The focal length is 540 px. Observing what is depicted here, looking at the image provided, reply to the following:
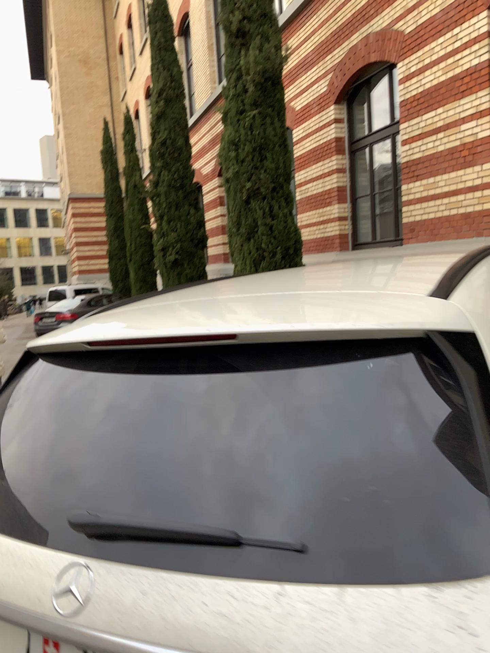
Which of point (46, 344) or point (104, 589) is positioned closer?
point (104, 589)

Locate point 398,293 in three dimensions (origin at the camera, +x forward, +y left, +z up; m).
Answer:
(1.11, -0.31, 0.05)

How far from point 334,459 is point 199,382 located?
0.30 m

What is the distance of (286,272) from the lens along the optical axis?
158cm

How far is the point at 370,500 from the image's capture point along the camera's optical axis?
780mm

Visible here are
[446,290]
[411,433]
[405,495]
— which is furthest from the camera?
[446,290]

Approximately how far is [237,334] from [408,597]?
485 mm

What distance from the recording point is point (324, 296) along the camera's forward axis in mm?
1125

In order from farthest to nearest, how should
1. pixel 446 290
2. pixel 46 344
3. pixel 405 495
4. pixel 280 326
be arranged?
pixel 46 344
pixel 446 290
pixel 280 326
pixel 405 495

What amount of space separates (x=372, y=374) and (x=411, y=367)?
0.07 meters

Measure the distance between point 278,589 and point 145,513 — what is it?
0.82 ft

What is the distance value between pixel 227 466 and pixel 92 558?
0.86 ft

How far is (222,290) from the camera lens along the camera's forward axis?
4.63ft

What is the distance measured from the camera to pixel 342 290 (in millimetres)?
1146

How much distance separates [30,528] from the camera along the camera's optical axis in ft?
3.22

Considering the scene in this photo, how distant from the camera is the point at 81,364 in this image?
4.03ft

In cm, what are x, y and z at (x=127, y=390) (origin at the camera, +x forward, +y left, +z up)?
(108, 23, -14)

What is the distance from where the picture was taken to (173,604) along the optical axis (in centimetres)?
78

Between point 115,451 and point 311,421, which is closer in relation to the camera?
point 311,421

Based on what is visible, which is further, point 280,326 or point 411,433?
point 280,326

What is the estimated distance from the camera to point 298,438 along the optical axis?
868mm

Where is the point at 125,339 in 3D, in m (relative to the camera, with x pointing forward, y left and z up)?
(1.09, 0.24, -0.04)

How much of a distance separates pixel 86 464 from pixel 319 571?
48 centimetres
